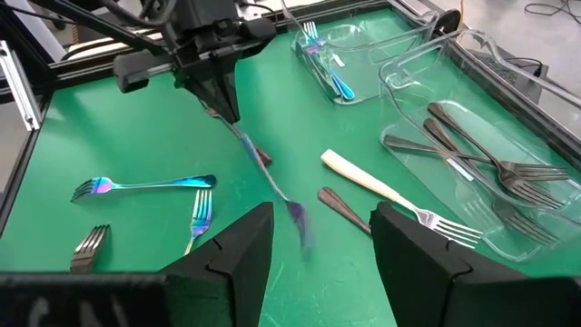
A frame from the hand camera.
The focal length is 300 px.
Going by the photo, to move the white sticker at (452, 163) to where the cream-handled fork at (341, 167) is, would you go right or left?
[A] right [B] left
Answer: B
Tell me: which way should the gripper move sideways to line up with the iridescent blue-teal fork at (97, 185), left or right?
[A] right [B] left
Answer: B
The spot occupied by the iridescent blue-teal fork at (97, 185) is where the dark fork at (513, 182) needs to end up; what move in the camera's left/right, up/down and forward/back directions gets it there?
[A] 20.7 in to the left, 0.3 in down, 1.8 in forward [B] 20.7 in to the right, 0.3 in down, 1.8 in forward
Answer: A
